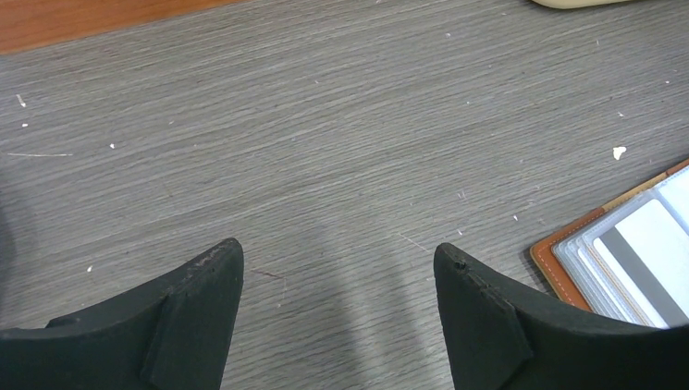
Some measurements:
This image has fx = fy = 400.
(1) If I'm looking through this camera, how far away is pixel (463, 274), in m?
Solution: It's about 0.112 meters away.
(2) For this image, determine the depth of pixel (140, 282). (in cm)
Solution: It's about 21.1 centimeters away.
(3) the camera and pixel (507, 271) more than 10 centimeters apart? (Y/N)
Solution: Y
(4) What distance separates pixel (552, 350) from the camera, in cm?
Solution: Around 6.5 centimeters.
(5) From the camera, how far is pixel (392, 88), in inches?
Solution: 10.0 inches or so.
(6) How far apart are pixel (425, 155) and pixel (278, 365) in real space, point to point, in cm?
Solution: About 14.3 centimeters.
